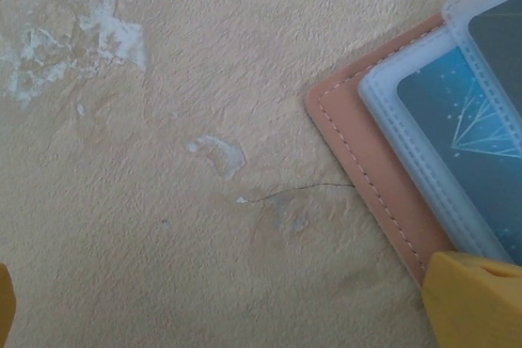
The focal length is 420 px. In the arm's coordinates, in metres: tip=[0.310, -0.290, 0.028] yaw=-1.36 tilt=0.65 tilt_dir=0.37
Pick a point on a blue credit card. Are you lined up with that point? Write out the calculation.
Blue credit card: pixel (443, 96)
Going straight down, the gripper lands at: (218, 267)
Offset right in the picture ~ 0.052 m
Offset up in the picture ~ 0.039 m
Picture right, in the arm's axes = (cos(yaw), sin(yaw)) = (cos(-1.36), sin(-1.36)) = (0.209, -0.978)
Picture up, in the arm's axes = (-sin(yaw), cos(yaw)) = (0.978, 0.209)
Move = offset right * picture right + offset up * picture up = 0.052 * (0.209, -0.978) + 0.039 * (0.978, 0.209) = (0.049, -0.043) m
Target = tip + move = (0.310, -0.290) + (0.049, -0.043) = (0.359, -0.333) m
Length of the move = sqrt(0.049**2 + (-0.043)**2) = 0.065 m
Lined up (within 0.02 m)? 0.065 >= 0.02, so no
